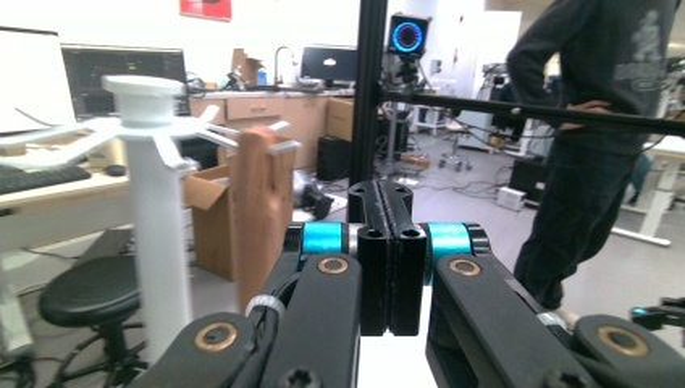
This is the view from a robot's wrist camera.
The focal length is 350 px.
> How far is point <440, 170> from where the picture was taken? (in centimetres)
Somewhere near 404.8 cm.
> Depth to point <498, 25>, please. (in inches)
Roughly 214.9 in from the viewpoint.
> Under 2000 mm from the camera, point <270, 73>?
nope
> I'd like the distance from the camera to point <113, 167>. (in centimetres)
I'd say 137.1 cm.
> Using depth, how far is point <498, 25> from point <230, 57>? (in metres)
Somewhere around 4.382 m.
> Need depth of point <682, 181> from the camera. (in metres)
Around 3.487 m.
